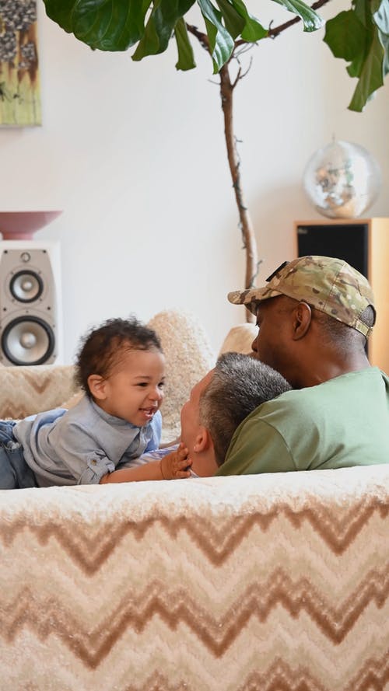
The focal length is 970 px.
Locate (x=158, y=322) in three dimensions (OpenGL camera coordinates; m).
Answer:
(-0.10, 0.07, -2.74)

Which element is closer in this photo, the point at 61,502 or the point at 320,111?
the point at 61,502

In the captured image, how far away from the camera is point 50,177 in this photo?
15.6 ft

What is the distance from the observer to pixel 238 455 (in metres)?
1.30

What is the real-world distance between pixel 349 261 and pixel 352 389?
2.93 metres

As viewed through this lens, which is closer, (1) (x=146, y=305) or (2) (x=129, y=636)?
(2) (x=129, y=636)

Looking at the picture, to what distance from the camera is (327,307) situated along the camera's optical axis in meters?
1.61

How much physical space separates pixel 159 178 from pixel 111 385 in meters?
2.92

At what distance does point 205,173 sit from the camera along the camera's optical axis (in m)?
4.84

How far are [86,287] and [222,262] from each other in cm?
70

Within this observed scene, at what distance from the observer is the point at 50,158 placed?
4.75 meters

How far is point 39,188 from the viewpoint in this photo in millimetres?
4770

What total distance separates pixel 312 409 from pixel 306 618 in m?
0.28

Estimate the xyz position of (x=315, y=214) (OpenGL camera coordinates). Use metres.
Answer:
(0.62, 0.67, -4.95)

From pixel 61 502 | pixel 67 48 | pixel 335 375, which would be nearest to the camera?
pixel 61 502

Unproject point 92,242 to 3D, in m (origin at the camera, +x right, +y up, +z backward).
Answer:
(-0.51, 0.51, -4.82)

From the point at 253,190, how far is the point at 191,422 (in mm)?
3477

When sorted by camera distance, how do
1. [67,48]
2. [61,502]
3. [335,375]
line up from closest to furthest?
[61,502], [335,375], [67,48]

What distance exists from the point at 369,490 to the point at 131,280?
375 centimetres

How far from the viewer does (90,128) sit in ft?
15.6

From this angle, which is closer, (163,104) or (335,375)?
(335,375)

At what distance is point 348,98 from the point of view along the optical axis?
191 inches

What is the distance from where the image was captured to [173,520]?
1.12 m
